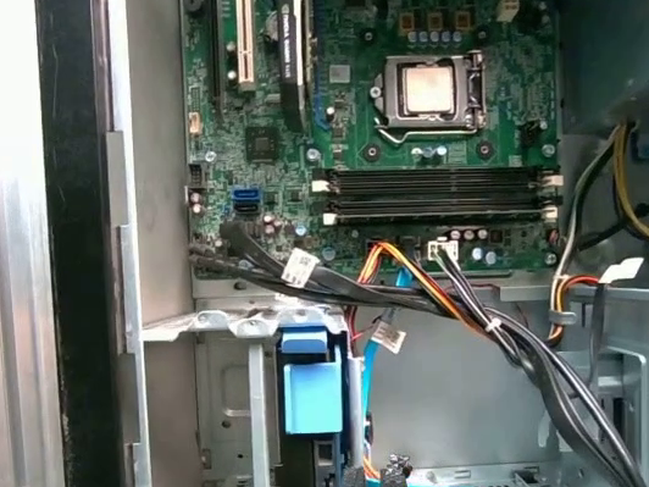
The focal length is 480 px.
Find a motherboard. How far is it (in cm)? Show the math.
Position in the image: (356, 122)
Opposite edges: (188, 137), (556, 137)
Size in pixels = 556 − 188 = 368 px
Physical size ≈ 24.2 cm
Distance = focal length × physical size / size in pixels = 480 × 24.2 / 368 = 31.6 cm
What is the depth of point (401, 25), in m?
0.308
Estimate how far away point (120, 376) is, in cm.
16.4
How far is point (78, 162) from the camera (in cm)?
15.6
